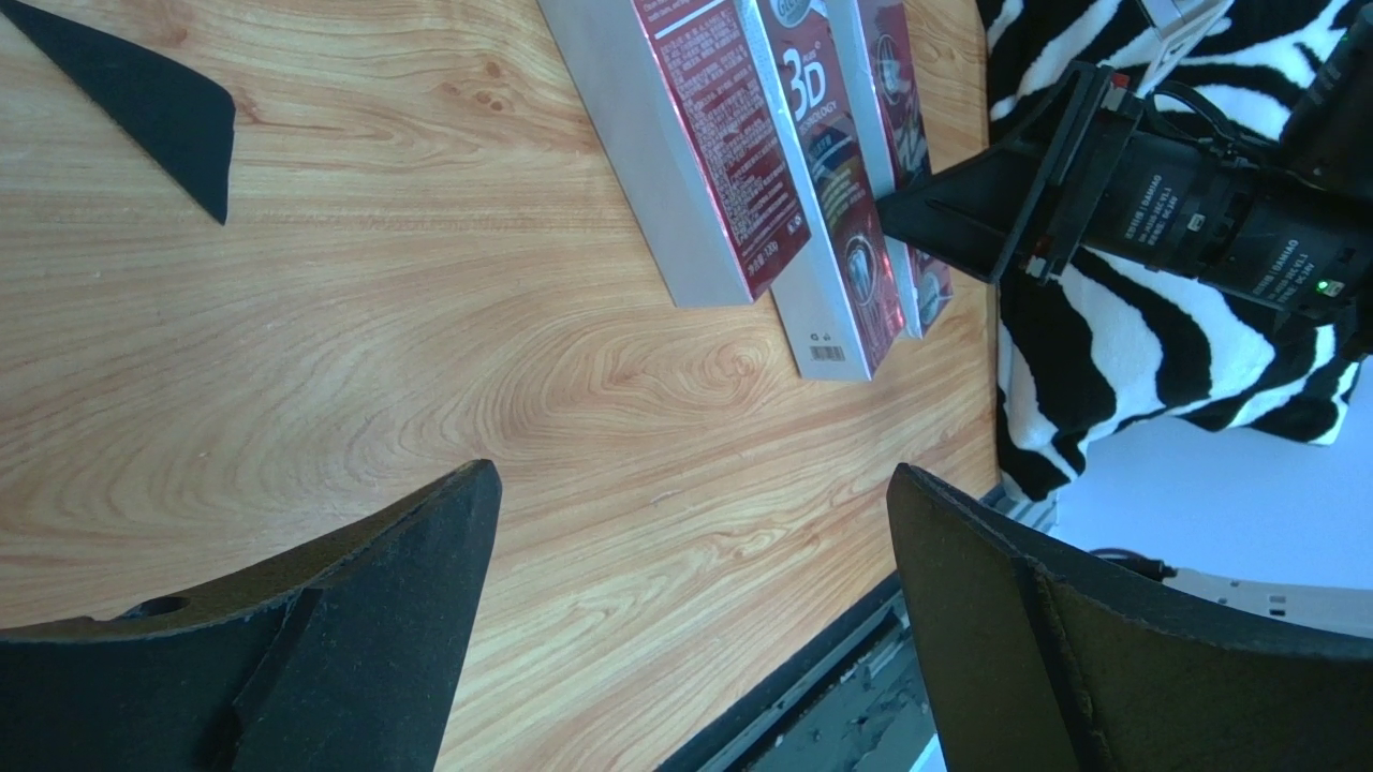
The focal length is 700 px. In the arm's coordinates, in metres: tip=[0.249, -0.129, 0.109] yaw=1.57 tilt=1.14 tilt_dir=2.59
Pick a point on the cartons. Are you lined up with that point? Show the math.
Cartons: at (709, 144)
Going straight down, the gripper lands at: (441, 452)
Offset right in the picture ~ 0.076 m
Offset up in the picture ~ 0.109 m
Picture right, in the arm's axes = (cos(yaw), sin(yaw)) = (cos(1.57), sin(1.57)) = (0.001, 1.000)
Picture up, in the arm's axes = (-sin(yaw), cos(yaw)) = (-1.000, 0.001)
Move = offset right * picture right + offset up * picture up = 0.076 * (0.001, 1.000) + 0.109 * (-1.000, 0.001) = (-0.109, 0.076) m
New position = tip + move = (0.249, -0.129) + (-0.109, 0.076) = (0.140, -0.053) m
Distance to move = sqrt((-0.109)**2 + 0.076**2) = 0.133 m
Lined up (within 0.02 m)? 0.133 >= 0.02, so no
